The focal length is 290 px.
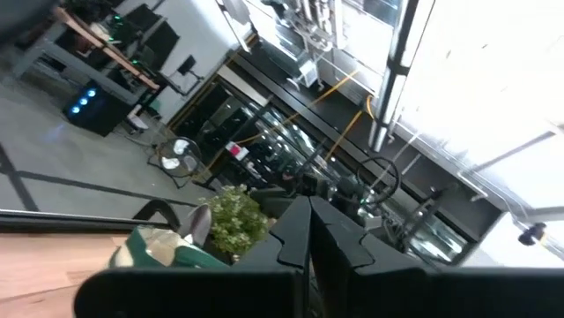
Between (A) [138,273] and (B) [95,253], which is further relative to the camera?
(B) [95,253]

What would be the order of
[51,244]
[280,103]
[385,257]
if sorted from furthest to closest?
[280,103]
[51,244]
[385,257]

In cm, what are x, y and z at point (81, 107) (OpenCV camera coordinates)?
(-224.4, -59.7, 313.3)

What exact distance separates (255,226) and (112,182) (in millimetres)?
2517

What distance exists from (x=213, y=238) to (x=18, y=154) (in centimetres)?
216.0

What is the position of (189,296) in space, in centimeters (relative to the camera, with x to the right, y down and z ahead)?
(-1.2, 1.7, 3.5)

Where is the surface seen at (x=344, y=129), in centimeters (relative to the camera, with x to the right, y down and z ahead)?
(95.9, -50.7, 455.5)

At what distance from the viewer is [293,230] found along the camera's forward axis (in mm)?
75

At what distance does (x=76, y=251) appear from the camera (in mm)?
458

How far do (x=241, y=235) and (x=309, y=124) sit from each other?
4.064 metres

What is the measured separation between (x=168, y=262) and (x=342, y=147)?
432.2 centimetres

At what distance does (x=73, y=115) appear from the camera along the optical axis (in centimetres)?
311.0

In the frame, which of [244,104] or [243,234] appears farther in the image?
[244,104]

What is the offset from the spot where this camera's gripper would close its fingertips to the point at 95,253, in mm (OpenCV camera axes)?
(-334, 139, 377)

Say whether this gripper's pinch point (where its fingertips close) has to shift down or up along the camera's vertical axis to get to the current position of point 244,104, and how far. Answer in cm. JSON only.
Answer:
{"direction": "up", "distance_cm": 96.7}

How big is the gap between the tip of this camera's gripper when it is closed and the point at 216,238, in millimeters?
616

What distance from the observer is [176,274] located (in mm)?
35

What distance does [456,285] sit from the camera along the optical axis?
35mm

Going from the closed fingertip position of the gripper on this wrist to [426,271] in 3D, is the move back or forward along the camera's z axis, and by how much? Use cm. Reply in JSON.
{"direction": "back", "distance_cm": 7.4}

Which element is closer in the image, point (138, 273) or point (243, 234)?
point (138, 273)

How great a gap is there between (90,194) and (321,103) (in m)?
3.457

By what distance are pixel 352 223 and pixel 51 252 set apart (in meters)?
0.511

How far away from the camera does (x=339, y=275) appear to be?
0.067m

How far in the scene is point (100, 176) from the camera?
2581 millimetres

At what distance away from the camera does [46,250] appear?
41.5 cm

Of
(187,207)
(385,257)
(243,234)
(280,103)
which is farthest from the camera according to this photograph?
(280,103)

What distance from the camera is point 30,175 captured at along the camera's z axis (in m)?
1.909
